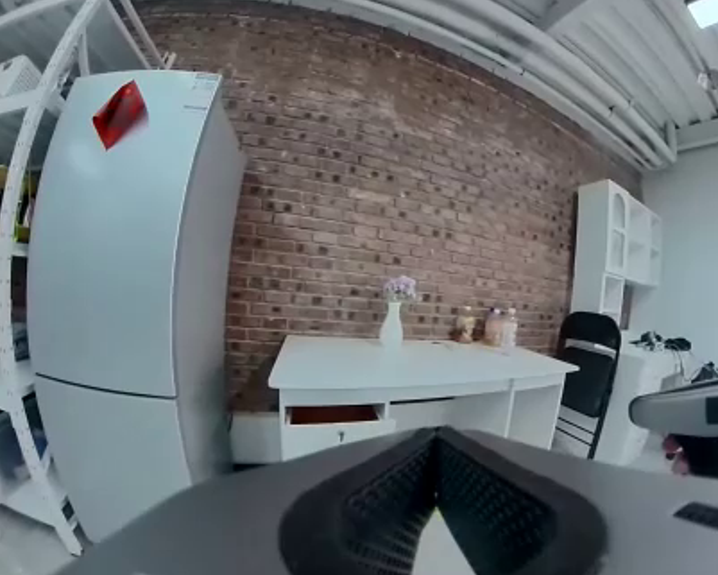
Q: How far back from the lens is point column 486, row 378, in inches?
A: Roughly 32.1 inches from the viewpoint.
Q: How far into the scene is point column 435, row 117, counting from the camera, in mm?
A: Depth: 1364 millimeters.
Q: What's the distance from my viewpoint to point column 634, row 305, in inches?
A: I'd say 66.4 inches.
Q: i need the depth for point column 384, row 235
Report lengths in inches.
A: It's 53.1 inches away.
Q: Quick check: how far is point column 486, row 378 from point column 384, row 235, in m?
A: About 0.840 meters.
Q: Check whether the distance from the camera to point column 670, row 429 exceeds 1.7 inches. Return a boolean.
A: True
